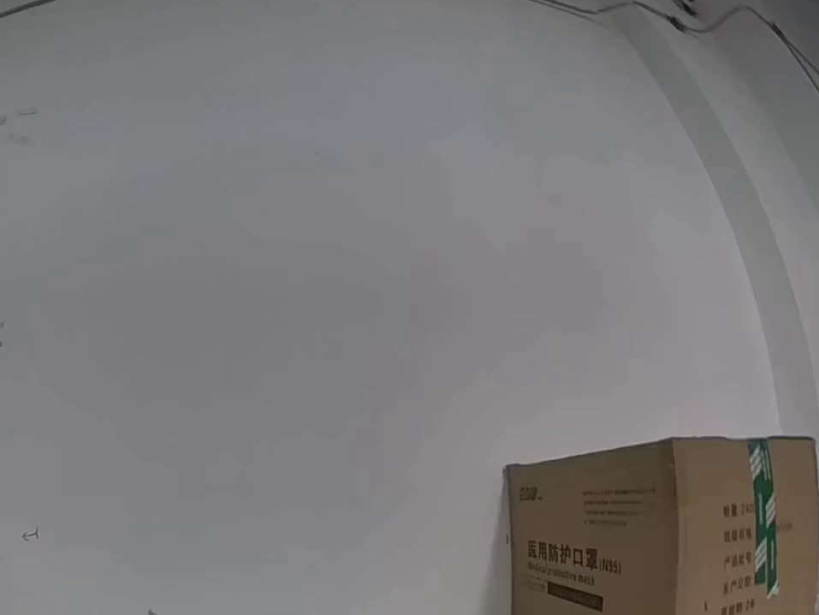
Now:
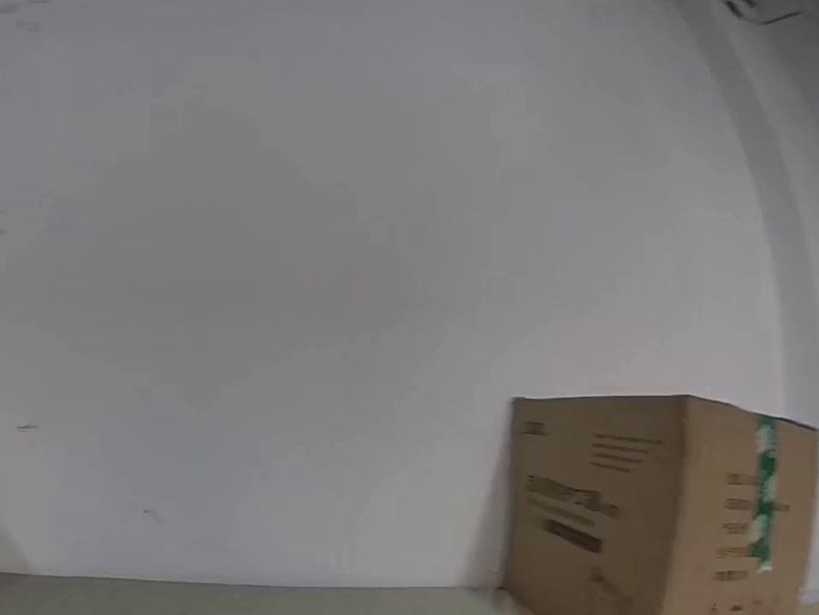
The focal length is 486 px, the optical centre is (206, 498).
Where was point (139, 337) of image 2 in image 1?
[131, 442]
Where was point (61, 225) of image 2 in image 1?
[52, 336]
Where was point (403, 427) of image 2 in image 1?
[397, 510]
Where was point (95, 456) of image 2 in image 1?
[96, 561]
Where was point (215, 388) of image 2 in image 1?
[208, 488]
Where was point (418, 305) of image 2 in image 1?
[401, 387]
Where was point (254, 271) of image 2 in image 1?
[238, 371]
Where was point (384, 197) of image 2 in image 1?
[358, 284]
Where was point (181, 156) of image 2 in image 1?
[161, 262]
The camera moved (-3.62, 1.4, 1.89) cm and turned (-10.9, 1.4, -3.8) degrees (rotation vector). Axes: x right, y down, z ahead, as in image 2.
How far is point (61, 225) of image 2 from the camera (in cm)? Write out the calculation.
In image 1: (52, 336)
Lens distortion: too large to triangulate
Depth ≈ 111.9 cm
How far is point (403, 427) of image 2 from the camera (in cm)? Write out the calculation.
In image 1: (397, 510)
Lens distortion: too large to triangulate
Depth ≈ 112.4 cm
